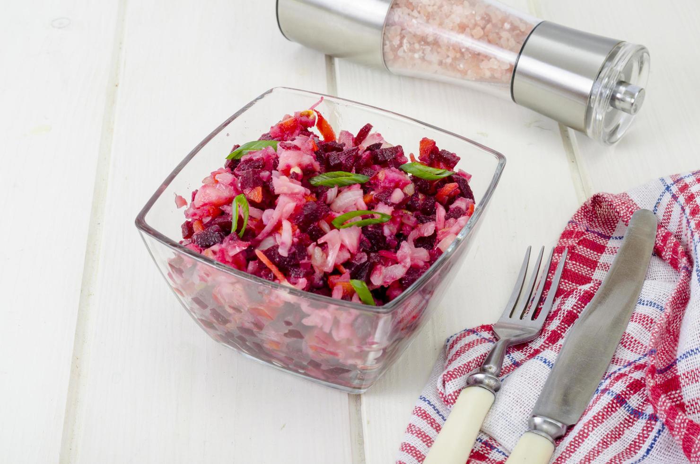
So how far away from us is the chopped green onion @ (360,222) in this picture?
40.9 cm
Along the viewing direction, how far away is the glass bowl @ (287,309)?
39.6 cm
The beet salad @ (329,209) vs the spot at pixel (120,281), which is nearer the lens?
the beet salad @ (329,209)
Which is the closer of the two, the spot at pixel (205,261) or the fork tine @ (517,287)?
the spot at pixel (205,261)
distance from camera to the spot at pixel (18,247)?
51.3 cm
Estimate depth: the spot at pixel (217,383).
45.9 cm
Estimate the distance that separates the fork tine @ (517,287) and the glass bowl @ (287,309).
12.7 cm
